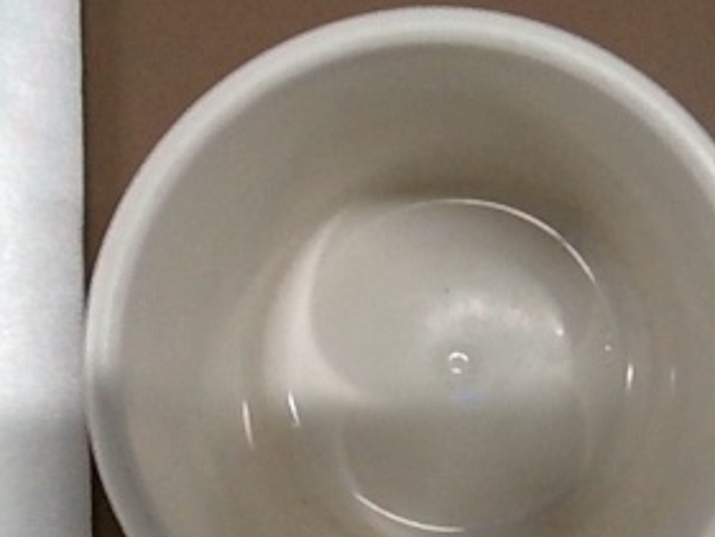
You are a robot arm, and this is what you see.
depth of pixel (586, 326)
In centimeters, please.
Around 21.0 centimeters.
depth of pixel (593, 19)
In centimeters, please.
Around 22.1 centimeters.
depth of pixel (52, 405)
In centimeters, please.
Around 22.6 centimeters.
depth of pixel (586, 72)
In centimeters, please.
Around 12.9 centimeters.
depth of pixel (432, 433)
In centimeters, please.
Around 21.5 centimeters.
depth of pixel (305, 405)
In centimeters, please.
Around 21.9 centimeters.
